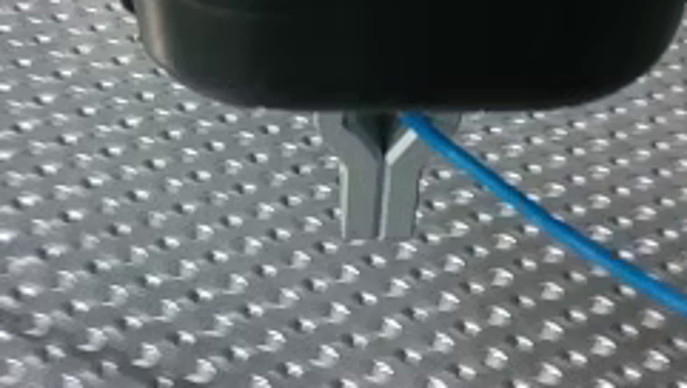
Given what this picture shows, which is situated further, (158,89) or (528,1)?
(158,89)

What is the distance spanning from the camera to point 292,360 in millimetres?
312

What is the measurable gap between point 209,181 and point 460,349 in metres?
0.125

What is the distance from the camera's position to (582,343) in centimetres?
33.9

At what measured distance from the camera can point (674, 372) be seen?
33.6cm

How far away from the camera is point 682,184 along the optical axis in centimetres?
41.4

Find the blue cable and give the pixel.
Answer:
(582, 243)

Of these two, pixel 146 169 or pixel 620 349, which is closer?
pixel 620 349

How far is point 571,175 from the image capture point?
40.7 centimetres

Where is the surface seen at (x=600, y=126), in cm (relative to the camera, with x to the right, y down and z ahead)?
(12.7, -3.3, 43.5)

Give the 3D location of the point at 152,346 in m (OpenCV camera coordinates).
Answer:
(-0.068, 0.054, 0.307)

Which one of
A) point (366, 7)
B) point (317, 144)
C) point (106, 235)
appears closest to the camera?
point (366, 7)

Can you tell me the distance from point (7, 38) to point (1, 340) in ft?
0.565

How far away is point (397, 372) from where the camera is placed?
31.6 centimetres

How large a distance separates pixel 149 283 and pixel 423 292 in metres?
0.106

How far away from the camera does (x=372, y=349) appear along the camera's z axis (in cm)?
32.1

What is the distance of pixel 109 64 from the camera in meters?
0.410

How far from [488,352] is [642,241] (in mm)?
101
